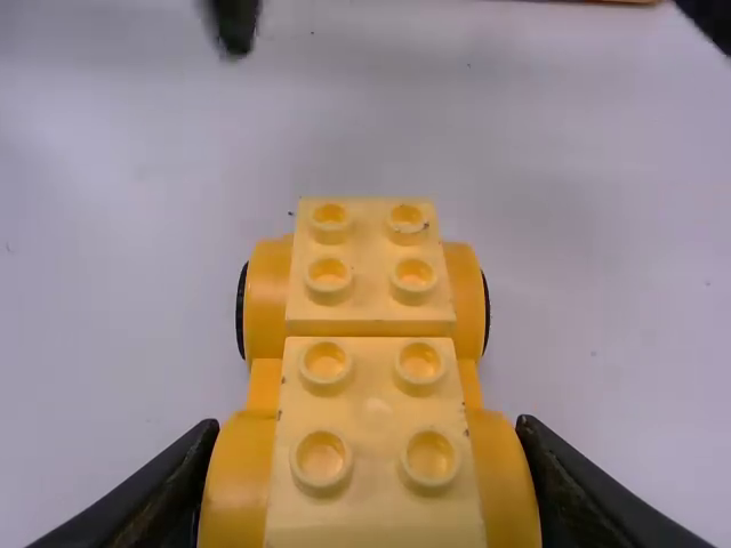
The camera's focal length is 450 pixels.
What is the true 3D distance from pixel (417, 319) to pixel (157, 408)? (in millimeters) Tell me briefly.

About 73 mm, straight-line.

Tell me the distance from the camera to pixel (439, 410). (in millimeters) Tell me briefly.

Depth: 76 mm.

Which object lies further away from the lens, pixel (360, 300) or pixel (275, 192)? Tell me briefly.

Looks like pixel (275, 192).

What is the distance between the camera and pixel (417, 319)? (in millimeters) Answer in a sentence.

The camera is 87 mm from pixel (417, 319).

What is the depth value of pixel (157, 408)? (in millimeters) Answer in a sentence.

I'd estimate 114 mm.

